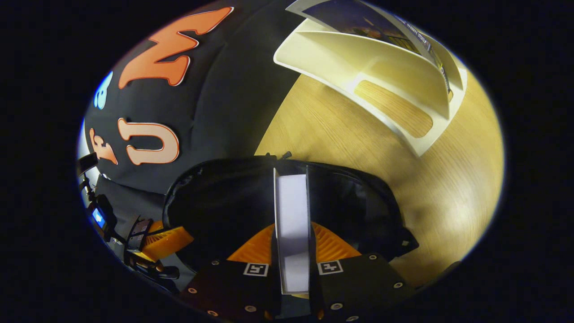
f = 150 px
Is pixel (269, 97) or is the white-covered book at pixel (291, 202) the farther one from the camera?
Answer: Pixel (269, 97).
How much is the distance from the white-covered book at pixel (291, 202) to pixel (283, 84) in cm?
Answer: About 50.2 cm.
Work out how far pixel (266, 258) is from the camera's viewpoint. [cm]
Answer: About 8.1 cm.
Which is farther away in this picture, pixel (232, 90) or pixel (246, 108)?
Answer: Pixel (246, 108).
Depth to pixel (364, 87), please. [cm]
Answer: About 22.8 cm.
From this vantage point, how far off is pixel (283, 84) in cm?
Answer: About 45.6 cm.
